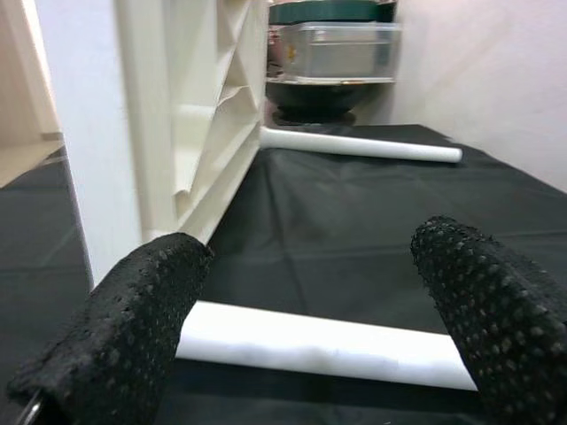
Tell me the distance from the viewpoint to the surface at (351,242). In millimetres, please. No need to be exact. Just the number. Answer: 397
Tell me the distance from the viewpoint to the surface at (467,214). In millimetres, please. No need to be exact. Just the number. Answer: 487
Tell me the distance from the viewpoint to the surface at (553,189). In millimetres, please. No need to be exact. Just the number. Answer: 599
